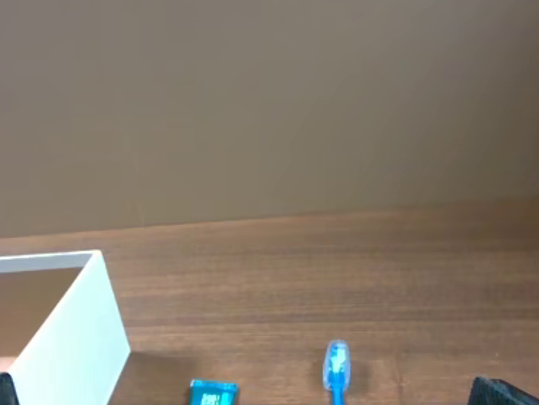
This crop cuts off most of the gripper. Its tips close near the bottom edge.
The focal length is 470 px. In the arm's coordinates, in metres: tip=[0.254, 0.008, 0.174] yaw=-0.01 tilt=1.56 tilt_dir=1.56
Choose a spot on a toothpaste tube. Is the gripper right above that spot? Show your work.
Toothpaste tube: pixel (212, 394)
Spot straight below the gripper: below the image
Error right in the image ≈ -0.052 m
Error up in the image ≈ 0.181 m
Image right, in the arm's axes = (cos(yaw), sin(yaw)) = (cos(-0.01), sin(-0.01)) = (1.000, -0.010)
Image up, in the arm's axes = (-sin(yaw), cos(yaw)) = (0.010, 1.000)
Move = error right × image right + error up × image up = -0.052 × (1.000, -0.010) + 0.181 × (0.010, 1.000) = (-0.050, 0.182) m
Goal = tip + move = (0.254, 0.008) + (-0.050, 0.182) = (0.204, 0.190) m
Distance to move = √((-0.050)² + 0.182²) = 0.189 m
Lined up (within 0.02 m)? 0.189 ≥ 0.02, so no
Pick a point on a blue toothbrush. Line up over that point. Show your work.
Blue toothbrush: pixel (337, 350)
Spot straight below the gripper: below the image
Error right in the image ≈ 0.042 m
Error up in the image ≈ 0.201 m
Image right, in the arm's axes = (cos(yaw), sin(yaw)) = (cos(-0.01), sin(-0.01)) = (1.000, -0.010)
Image up, in the arm's axes = (-sin(yaw), cos(yaw)) = (0.010, 1.000)
Move = error right × image right + error up × image up = 0.042 × (1.000, -0.010) + 0.201 × (0.010, 1.000) = (0.044, 0.201) m
Goal = tip + move = (0.254, 0.008) + (0.044, 0.201) = (0.298, 0.209) m
Distance to move = √(0.044² + 0.201²) = 0.206 m
Already lined up (within 0.02 m)? 0.206 ≥ 0.02, so no
